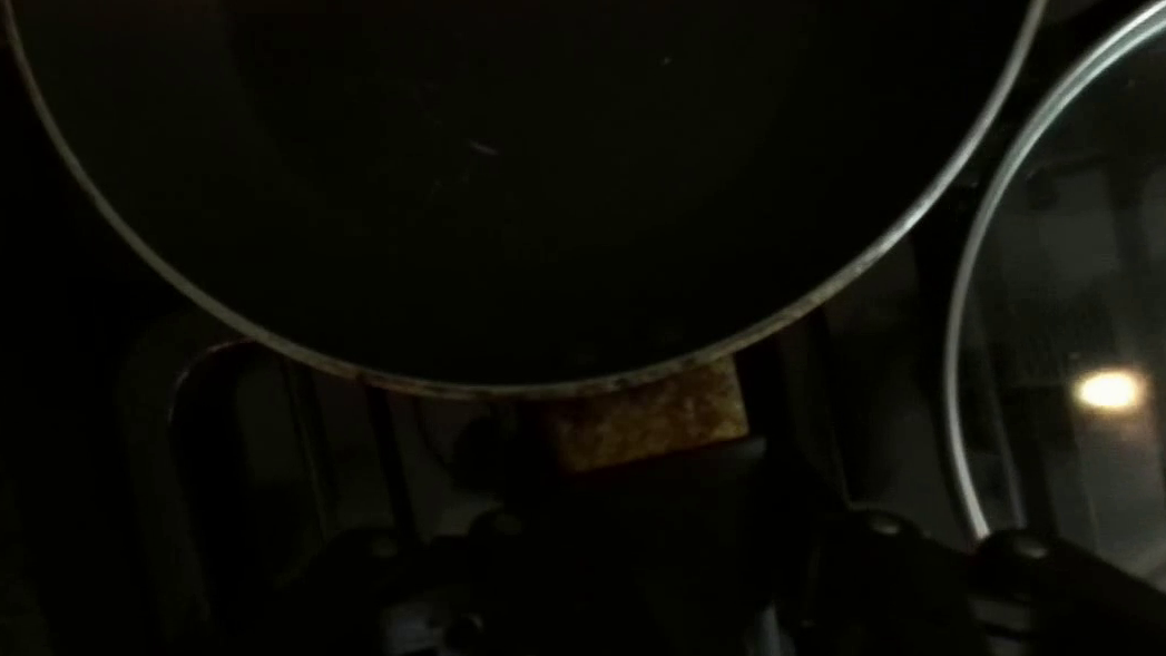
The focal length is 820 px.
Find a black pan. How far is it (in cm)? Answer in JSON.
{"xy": [499, 194], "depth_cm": 18.3}
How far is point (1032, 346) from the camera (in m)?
0.225
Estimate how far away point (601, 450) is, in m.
0.148
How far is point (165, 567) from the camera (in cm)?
24.6
